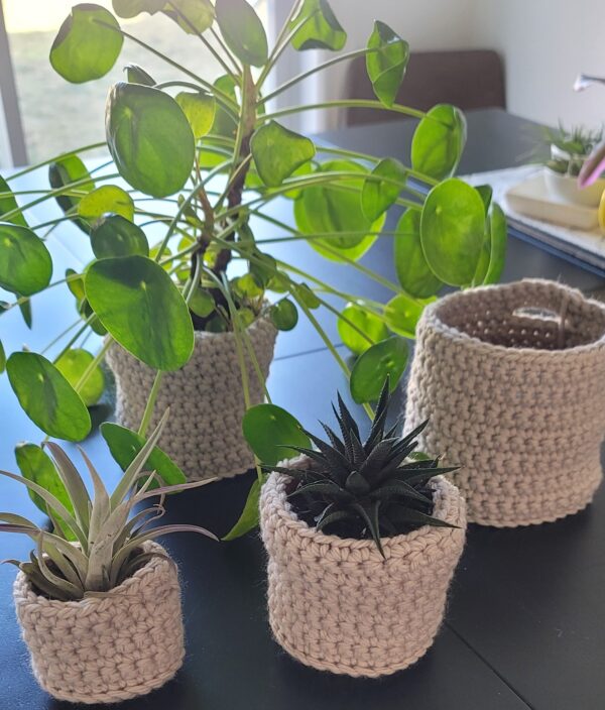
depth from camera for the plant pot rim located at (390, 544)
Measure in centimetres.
The plant pot rim located at (390, 544) sits about 68.9 cm away.
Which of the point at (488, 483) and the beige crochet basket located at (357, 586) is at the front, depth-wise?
The beige crochet basket located at (357, 586) is closer to the camera.
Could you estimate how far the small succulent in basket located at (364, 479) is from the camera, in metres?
Looks like 0.707 m.
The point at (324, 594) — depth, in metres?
Depth: 0.704 m.
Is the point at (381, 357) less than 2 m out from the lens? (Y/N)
Y
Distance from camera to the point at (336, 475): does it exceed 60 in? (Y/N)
N
